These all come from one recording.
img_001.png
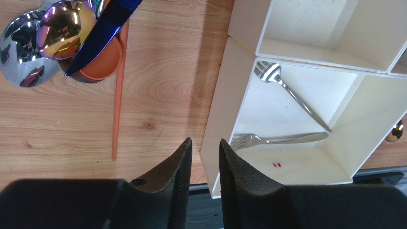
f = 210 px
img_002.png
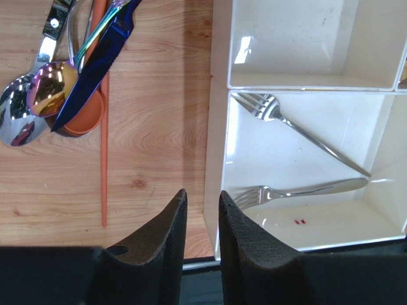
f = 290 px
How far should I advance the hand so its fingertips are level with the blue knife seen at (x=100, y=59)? 5.5 in.
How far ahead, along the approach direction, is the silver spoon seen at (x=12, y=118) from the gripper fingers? 3.8 in.
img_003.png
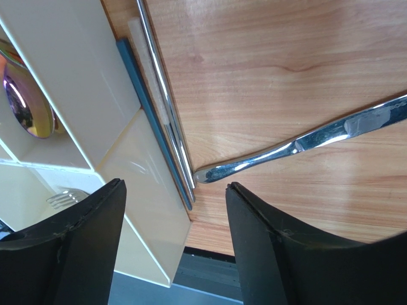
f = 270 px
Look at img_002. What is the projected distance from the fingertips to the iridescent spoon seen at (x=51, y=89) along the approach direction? 4.6 in.
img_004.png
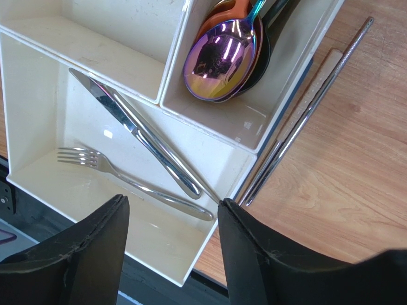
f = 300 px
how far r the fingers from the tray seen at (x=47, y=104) 9.4 in.
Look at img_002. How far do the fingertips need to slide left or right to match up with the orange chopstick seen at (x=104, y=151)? 4.0 in to the left.
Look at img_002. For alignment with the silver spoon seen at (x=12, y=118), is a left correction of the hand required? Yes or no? Yes.
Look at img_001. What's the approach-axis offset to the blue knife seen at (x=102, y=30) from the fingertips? 3.2 in.
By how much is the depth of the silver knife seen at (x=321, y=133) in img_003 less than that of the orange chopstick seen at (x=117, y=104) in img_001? 1.9 in.
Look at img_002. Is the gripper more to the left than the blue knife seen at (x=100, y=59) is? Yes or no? No.
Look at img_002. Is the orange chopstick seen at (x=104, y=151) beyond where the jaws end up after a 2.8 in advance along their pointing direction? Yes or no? Yes.
